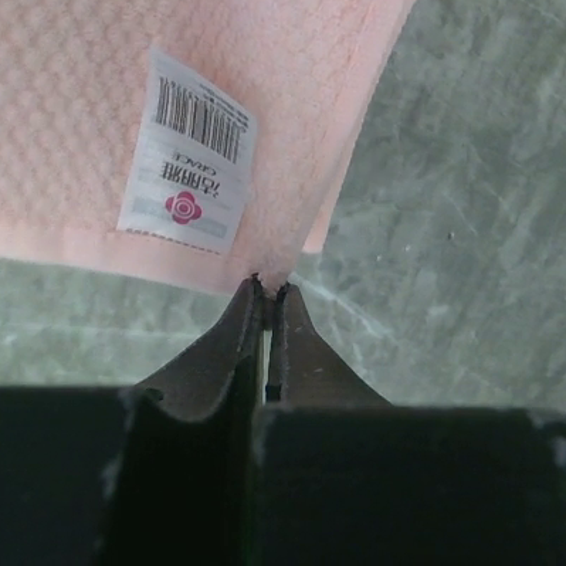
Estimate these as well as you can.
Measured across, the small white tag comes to 3.0 cm.
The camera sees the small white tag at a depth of 14.4 cm.
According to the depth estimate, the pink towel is 11.3 cm from the camera.
